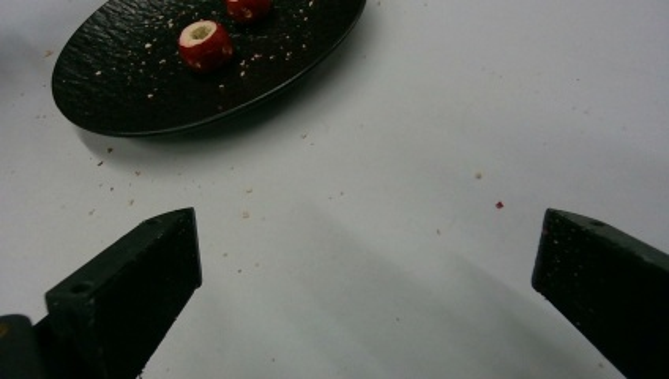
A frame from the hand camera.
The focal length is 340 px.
(1) Suppose the fingers open to 4.6 cm. Is the cored red fruit seen at <205, 43> too wide to slip between them?
Solution: no
(2) Which horizontal direction should the plate seen at <128, 93> be moved so that it is in the centre of the image, not off to one side?
Solution: right
